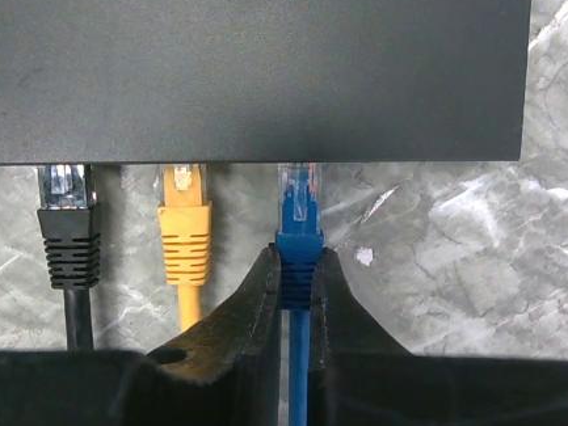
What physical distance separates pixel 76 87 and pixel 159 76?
0.018 meters

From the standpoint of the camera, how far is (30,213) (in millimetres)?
148

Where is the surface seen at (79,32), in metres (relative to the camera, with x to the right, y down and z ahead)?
(-0.045, -0.040, 0.115)

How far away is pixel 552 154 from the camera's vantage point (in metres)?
0.155

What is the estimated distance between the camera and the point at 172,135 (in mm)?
121

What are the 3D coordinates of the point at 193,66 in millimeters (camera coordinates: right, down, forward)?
(-21, -34, 118)

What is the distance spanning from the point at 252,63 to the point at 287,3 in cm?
1.6

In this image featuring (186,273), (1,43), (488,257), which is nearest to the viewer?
(1,43)

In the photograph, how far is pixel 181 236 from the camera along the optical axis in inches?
5.37

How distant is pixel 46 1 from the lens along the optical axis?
0.372 feet

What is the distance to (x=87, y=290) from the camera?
0.146 meters

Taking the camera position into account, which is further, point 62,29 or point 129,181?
point 129,181

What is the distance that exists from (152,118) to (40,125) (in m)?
0.025

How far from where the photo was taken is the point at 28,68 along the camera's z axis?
0.381ft

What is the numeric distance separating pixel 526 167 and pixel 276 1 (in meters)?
0.093

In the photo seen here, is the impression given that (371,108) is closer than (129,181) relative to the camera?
Yes

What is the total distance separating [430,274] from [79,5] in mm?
121

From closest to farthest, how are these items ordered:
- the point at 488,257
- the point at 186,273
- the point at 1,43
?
1. the point at 1,43
2. the point at 186,273
3. the point at 488,257

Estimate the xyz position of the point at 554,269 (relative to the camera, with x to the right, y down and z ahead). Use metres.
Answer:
(0.088, 0.018, 0.163)

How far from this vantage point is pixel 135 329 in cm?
15.8

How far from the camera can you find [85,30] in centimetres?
11.5

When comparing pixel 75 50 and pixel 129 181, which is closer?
pixel 75 50

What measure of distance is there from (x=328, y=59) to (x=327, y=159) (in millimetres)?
24
